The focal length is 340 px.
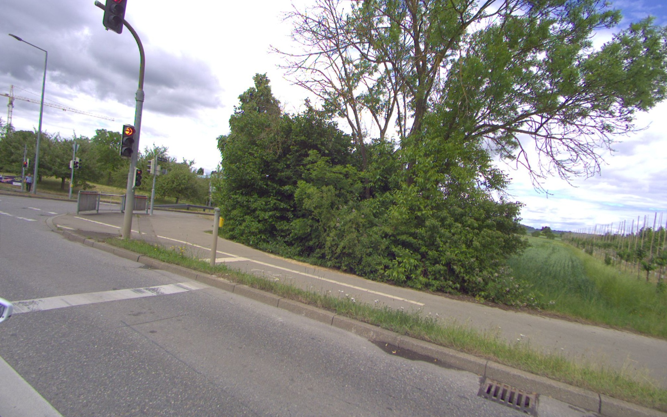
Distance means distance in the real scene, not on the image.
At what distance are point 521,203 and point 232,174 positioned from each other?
10610 millimetres

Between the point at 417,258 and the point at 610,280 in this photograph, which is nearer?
the point at 417,258

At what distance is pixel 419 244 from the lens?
1058cm

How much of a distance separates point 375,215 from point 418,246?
2.11 metres

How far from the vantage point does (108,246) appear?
8.18 meters

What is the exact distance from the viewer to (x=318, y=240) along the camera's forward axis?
1170 centimetres

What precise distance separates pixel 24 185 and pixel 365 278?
4793 centimetres

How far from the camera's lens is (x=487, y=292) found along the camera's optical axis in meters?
9.62

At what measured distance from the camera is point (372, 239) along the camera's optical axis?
10.4 metres

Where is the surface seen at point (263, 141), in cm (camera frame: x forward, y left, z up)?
(1353, 282, 288)

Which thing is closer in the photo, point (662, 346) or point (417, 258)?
point (662, 346)

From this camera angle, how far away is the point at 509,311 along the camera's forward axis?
28.7 ft

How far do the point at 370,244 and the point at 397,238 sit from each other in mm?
913

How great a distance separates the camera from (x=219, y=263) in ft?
29.5

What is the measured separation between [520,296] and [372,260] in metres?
4.34

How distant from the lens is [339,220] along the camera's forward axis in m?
10.7

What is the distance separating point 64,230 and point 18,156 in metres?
37.9

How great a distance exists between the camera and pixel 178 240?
11684mm

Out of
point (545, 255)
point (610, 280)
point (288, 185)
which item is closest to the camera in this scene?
point (288, 185)

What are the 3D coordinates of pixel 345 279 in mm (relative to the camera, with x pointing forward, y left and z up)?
(9579, -299, -1662)

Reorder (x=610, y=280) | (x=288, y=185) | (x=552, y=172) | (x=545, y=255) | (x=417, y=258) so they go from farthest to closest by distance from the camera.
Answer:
1. (x=545, y=255)
2. (x=610, y=280)
3. (x=288, y=185)
4. (x=552, y=172)
5. (x=417, y=258)

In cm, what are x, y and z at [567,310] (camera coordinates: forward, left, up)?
(936, -636, -244)
